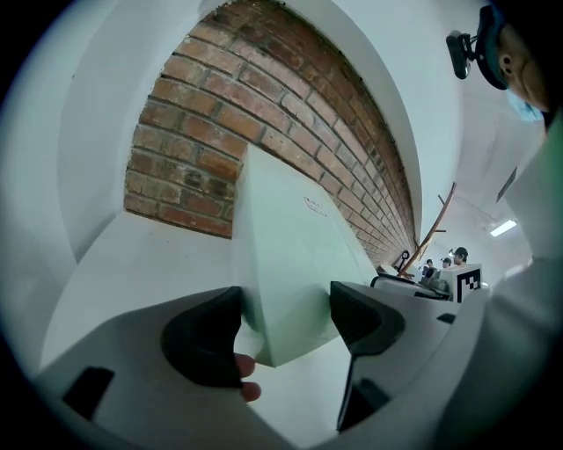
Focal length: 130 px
whats closer to the camera the spot at pixel (x=176, y=210) or the spot at pixel (x=355, y=214)
Answer: spot at pixel (x=176, y=210)
From where this photo was taken, how far away is the spot at pixel (x=296, y=283) in mm?
Answer: 89
What's the camera depth reading for the spot at pixel (x=369, y=217) in mm?
Answer: 712
Camera distance of the spot at pixel (x=255, y=211) in mm?
Answer: 105
